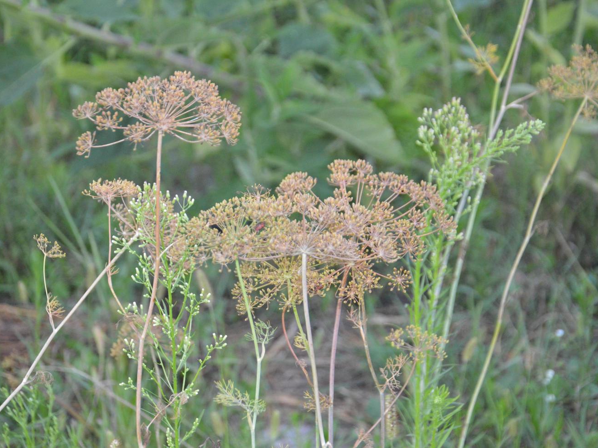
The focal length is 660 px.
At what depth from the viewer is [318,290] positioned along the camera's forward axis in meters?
1.10

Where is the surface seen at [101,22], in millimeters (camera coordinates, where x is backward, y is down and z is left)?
(-2212, -676, 663)

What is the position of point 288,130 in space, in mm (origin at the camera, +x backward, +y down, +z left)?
(-2617, -369, 42)

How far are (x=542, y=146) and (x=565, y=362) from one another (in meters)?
1.18

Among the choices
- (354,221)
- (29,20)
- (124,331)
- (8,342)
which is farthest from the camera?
(29,20)

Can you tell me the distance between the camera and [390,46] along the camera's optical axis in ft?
9.43

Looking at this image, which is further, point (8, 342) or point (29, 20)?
point (29, 20)

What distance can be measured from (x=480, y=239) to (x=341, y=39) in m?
1.44

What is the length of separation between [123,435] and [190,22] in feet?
4.75

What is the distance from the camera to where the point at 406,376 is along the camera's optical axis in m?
1.91

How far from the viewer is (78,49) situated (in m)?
3.44

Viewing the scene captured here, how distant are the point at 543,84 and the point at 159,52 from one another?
1.56 metres

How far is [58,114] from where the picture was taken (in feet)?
11.6

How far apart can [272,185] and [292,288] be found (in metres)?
1.82

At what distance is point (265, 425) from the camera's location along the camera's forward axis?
2088mm

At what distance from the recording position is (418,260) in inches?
44.1

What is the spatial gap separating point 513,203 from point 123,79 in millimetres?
1785

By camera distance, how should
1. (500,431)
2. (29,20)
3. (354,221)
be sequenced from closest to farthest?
1. (354,221)
2. (500,431)
3. (29,20)

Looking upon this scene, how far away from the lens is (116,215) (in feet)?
3.65

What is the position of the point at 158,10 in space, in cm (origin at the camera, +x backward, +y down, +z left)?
(-284, -92, 60)

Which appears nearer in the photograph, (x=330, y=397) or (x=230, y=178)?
(x=330, y=397)

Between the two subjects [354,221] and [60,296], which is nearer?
[354,221]

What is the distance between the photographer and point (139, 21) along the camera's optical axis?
2.51 metres
